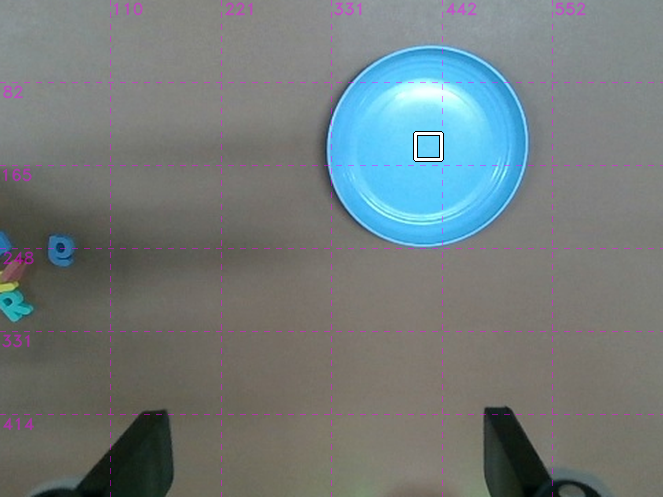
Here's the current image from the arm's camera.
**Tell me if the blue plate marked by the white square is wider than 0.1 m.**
Yes.

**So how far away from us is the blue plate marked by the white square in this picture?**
0.539 m.

